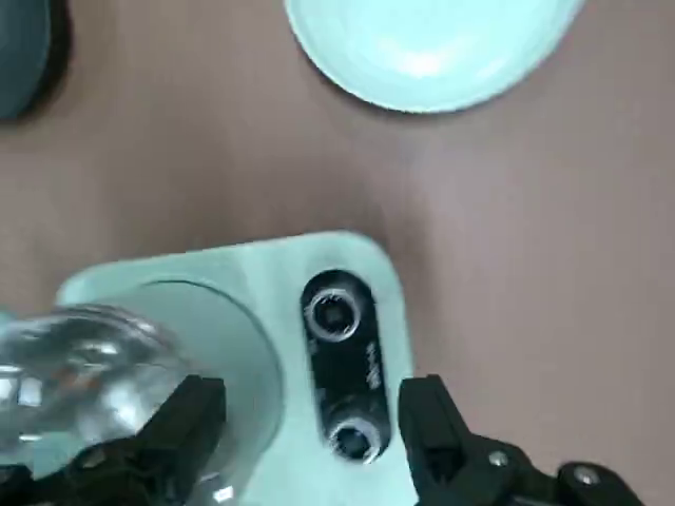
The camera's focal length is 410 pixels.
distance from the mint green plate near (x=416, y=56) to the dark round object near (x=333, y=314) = 19.4 cm
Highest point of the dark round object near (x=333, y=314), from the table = 7.6 cm
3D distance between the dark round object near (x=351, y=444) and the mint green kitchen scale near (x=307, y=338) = 7.4 cm
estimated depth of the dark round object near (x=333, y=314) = 25.1 cm
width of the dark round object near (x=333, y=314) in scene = 3.3 cm
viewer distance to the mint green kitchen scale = 27.5 cm
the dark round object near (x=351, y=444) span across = 2.4 cm
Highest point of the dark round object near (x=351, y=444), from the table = 7.2 cm
